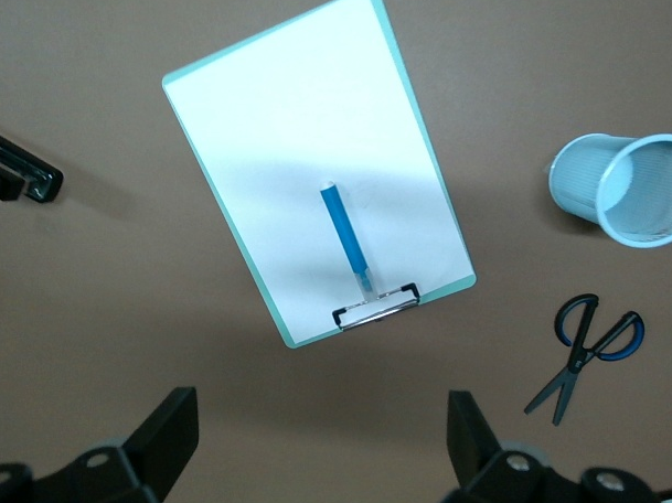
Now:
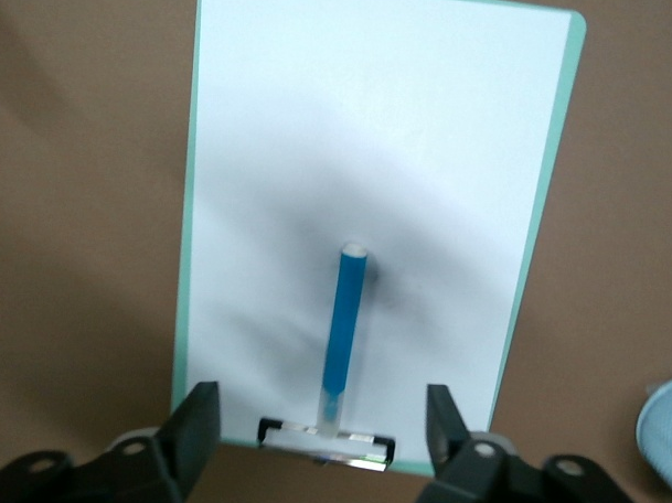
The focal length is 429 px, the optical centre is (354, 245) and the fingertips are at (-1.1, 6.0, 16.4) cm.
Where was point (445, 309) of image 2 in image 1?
[397, 191]
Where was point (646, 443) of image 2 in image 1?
[562, 202]
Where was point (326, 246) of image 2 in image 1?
[311, 192]
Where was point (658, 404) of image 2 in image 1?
[555, 175]
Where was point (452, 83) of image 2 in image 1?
[326, 68]
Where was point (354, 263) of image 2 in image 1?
[330, 191]
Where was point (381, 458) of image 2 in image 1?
[412, 298]
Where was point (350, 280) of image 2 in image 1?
[332, 202]
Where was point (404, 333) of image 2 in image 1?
[382, 217]
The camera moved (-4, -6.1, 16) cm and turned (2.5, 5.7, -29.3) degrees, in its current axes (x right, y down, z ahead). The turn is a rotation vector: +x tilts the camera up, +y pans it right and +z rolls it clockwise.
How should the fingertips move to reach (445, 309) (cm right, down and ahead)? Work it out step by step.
In image 1: (397, 191)
Lens distortion: small
Without the rotation = (397, 191) rotated by (-2.5, -5.7, 29.3) degrees = (372, 226)
Shift in y = 226 − 309 = -83 px
Pixels from centre = 226 − 245 = -19 px
Depth = (focal length × move down − pixels from centre × move ahead) / shift = (429 × (-6.1) − (-19) × 16) / (-83) = (-2616.9 − (-304)) / (-83) = -2312.9 / (-83) = 27.9 cm
Right of the camera = (x − centre x) × depth / focal length = (445 − 354) × 27.9 / 429 = 5.9 cm
Down from the camera = (y − centre y) × depth / focal length = (309 − 245) × 27.9 / 429 = 4.2 cm
From the fingertips = (right, down, depth) − fingertips = (5.9, 4.2, 27.9) − (-1.1, 6.0, 16.4) = (7.0, -1.8, 11.5) cm
Would closing now pinch that exact spot? no
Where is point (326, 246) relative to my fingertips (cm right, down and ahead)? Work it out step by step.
In image 1: (311, 192)
Lens distortion: small
Without the rotation = (311, 192) rotated by (-2.5, -5.7, 29.3) degrees = (297, 185)
Shift in y = 185 − 246 = -61 px
Pixels from centre = 185 − 245 = -60 px
Depth = (focal length × move down − pixels from centre × move ahead) / shift = (429 × (-6.1) − (-60) × 16) / (-61) = (-2616.9 − (-960)) / (-61) = -1656.9 / (-61) = 27.2 cm
Right of the camera = (x − centre x) × depth / focal length = (326 − 354) × 27.2 / 429 = -1.8 cm
Down from the camera = (y − centre y) × depth / focal length = (246 − 245) × 27.2 / 429 = 0.1 cm
From the fingertips = (right, down, depth) − fingertips = (-1.8, 0.1, 27.2) − (-1.1, 6.0, 16.4) = (-0.7, -5.9, 10.8) cm
Would closing now pinch that exact spot? no
